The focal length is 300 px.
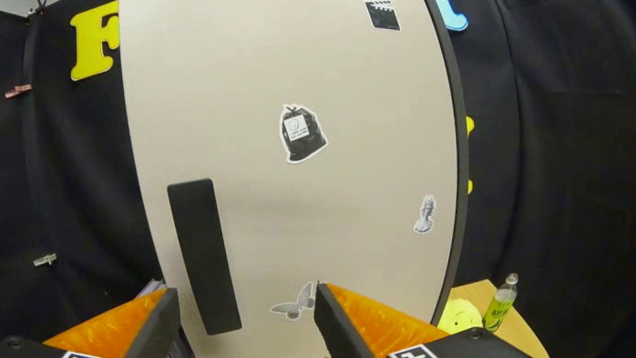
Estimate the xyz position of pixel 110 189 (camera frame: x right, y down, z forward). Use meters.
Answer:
(-0.614, 0.041, 0.740)

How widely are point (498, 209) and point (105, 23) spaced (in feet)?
5.088

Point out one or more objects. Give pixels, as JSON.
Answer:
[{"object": "white shoe cabinet door", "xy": [282, 103]}]

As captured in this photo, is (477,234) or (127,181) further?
(477,234)

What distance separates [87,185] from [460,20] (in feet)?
4.616

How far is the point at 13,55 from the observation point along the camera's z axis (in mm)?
531

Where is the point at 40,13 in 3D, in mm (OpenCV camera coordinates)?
(-982, -740, 571)

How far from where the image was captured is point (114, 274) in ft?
2.530

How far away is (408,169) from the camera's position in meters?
0.329

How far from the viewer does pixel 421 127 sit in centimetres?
32.6

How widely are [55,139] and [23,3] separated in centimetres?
76.3

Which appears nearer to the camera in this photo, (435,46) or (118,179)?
(435,46)

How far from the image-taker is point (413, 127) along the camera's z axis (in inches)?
12.69

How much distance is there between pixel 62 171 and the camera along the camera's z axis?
69.2cm

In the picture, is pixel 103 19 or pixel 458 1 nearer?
pixel 103 19

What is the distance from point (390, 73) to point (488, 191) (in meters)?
0.866

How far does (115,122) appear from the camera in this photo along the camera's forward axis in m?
0.720

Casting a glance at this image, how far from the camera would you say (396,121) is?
12.31 inches
